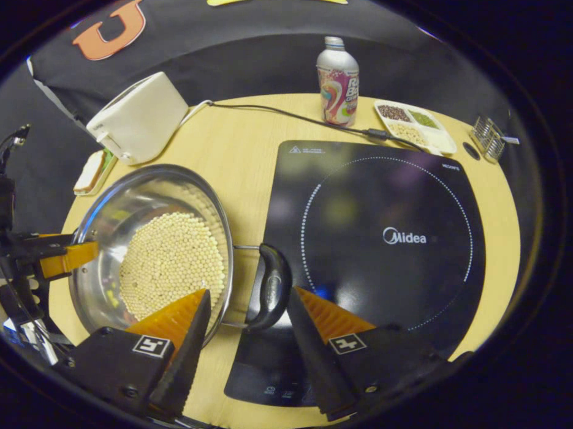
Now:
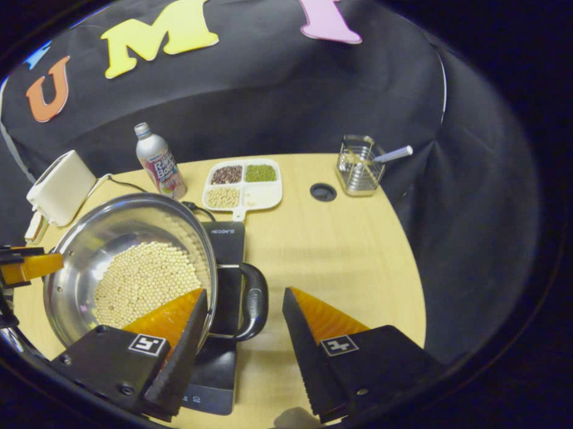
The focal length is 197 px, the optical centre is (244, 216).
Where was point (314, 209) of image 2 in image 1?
[471, 164]
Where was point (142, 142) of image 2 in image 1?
[331, 53]
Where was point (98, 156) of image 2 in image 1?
[189, 84]
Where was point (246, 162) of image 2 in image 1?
[403, 106]
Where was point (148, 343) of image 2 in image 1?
on the gripper
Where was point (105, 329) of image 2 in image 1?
on the gripper
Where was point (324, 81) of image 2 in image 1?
out of view
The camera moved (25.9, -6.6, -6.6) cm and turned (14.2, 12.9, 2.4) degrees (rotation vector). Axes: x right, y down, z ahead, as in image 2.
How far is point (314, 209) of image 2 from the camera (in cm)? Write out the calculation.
Same point in image 1: (471, 164)
Lens distortion: too large to triangulate
Depth by eye ≈ 32.5 cm
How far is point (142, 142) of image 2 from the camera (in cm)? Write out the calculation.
Same point in image 1: (331, 53)
Lens distortion: too large to triangulate
Depth by eye ≈ 29.9 cm
